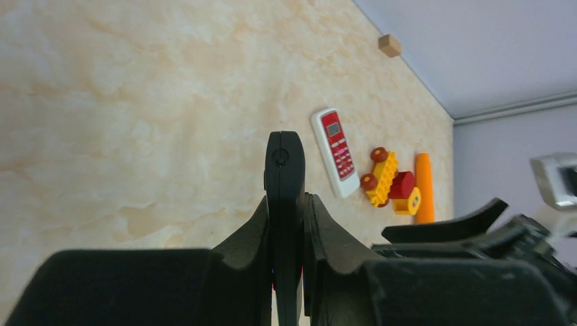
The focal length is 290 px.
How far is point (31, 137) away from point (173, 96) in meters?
0.115

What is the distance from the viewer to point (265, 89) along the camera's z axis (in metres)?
0.371

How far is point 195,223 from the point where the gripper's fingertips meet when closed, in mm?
174

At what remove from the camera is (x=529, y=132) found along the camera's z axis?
2.589 ft

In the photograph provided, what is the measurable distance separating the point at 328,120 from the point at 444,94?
22.13 inches

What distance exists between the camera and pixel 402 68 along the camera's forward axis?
67.0cm

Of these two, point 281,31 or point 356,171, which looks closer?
point 281,31

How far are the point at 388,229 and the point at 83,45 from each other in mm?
338

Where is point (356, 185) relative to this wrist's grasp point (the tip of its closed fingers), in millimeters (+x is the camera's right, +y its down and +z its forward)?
(99, 15, 312)

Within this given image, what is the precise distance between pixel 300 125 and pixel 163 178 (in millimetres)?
201

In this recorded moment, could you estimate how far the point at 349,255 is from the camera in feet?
0.273

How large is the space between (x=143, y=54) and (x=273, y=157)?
0.771ft

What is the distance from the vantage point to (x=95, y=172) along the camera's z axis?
0.769 ft

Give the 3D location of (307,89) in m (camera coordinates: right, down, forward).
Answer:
(0.021, -0.107, 0.429)

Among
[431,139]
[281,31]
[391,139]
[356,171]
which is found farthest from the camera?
[431,139]

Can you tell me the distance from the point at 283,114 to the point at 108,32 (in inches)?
8.13

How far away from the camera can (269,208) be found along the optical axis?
103 mm

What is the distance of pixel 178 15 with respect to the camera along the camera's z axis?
0.983ft

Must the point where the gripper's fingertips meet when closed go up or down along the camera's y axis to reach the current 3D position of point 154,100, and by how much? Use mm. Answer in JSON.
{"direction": "up", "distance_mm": 78}

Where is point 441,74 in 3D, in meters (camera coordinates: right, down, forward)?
(0.378, -0.227, 0.747)

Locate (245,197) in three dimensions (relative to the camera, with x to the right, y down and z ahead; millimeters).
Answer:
(-54, 39, 333)

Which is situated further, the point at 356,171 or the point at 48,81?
the point at 356,171

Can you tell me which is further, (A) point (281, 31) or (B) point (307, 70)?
(B) point (307, 70)

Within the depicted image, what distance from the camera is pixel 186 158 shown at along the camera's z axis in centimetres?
29.0

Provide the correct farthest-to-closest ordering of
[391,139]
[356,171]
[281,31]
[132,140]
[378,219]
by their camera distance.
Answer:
[391,139] > [378,219] > [356,171] > [281,31] > [132,140]

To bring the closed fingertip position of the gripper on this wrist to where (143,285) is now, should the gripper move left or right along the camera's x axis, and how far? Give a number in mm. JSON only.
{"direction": "left", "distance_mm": 16}

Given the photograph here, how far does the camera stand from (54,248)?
0.211m
